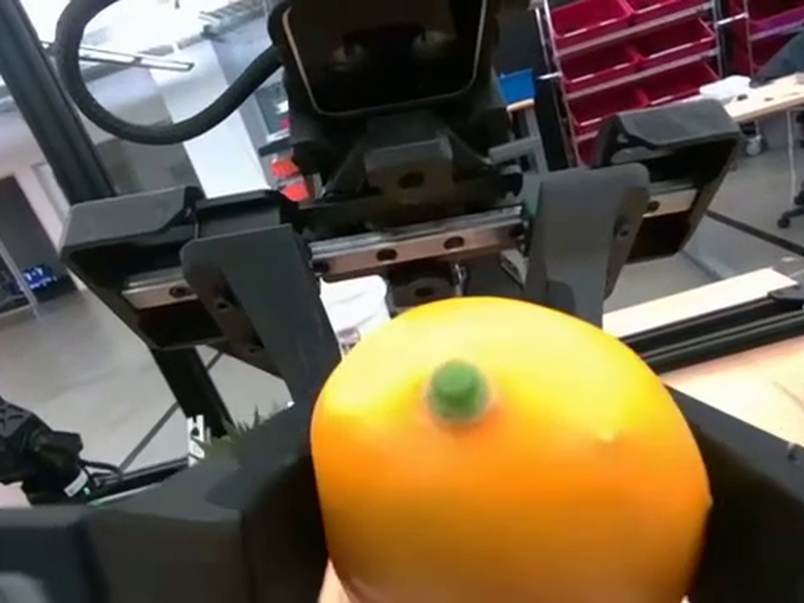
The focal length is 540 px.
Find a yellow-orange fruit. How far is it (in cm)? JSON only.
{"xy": [511, 478], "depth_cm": 5.8}
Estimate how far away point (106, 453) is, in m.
2.819
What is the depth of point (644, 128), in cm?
14.6
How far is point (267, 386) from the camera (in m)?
2.908
